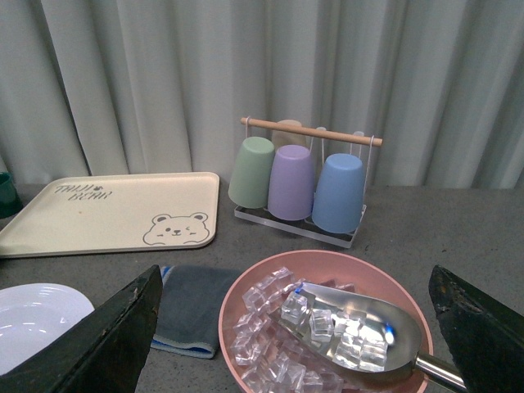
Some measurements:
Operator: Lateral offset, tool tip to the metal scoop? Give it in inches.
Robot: 4.5 in to the right
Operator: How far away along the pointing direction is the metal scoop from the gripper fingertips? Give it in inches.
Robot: 3.9 in
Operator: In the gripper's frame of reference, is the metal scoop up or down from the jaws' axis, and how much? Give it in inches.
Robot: 7.4 in down
